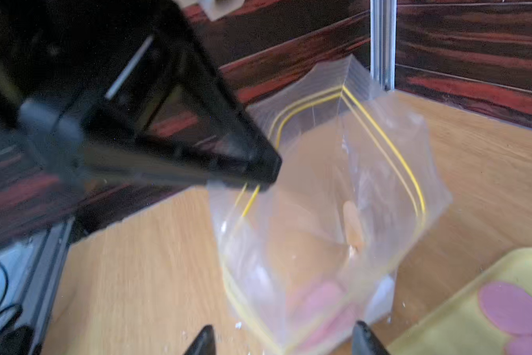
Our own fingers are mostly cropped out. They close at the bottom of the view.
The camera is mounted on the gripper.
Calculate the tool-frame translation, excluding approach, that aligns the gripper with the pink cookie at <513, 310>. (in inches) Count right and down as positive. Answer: [8, 4]
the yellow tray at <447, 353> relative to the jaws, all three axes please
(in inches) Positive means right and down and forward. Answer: [5, 5, 3]
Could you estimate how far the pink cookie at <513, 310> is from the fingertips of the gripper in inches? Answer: 9
